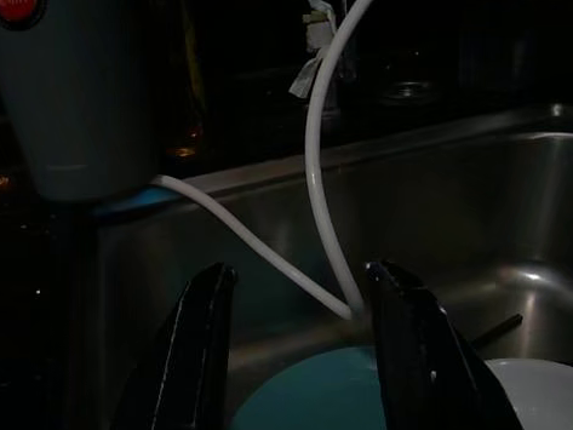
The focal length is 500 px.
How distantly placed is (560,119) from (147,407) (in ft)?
1.893

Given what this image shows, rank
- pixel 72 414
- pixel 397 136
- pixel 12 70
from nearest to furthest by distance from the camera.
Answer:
1. pixel 72 414
2. pixel 12 70
3. pixel 397 136

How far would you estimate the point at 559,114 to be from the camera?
0.543m

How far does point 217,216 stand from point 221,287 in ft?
1.112

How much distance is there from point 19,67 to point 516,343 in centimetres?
49.8

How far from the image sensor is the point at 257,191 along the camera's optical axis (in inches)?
17.63

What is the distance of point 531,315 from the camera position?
52.0 centimetres

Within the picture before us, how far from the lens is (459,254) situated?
53.9 cm

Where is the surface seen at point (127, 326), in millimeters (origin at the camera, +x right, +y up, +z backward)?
(-112, -78, -342)

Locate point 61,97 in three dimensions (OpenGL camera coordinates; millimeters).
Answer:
(-159, 83, -343)

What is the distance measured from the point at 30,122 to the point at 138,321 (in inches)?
6.54

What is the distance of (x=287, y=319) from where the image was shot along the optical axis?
0.490 m

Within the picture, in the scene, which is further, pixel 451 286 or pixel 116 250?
pixel 451 286

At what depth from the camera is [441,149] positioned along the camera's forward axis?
1.617ft

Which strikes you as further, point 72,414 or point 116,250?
point 116,250

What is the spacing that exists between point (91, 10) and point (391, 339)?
32.8cm

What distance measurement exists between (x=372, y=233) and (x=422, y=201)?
6.0cm

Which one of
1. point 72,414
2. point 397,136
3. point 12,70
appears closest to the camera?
point 72,414

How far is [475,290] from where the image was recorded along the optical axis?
21.59 inches

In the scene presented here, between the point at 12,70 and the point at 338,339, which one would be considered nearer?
the point at 12,70

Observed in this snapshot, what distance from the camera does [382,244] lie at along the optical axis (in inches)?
19.64

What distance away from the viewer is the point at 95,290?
0.319m

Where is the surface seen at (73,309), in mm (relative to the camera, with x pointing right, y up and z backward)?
(-121, -53, -275)
